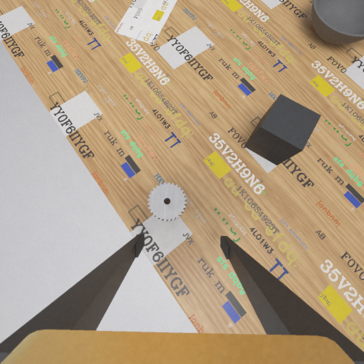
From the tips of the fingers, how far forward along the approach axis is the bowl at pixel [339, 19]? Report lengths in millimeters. 89
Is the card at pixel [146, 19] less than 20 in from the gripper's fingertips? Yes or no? Yes.
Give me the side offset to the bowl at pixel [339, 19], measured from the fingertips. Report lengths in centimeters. right by 20
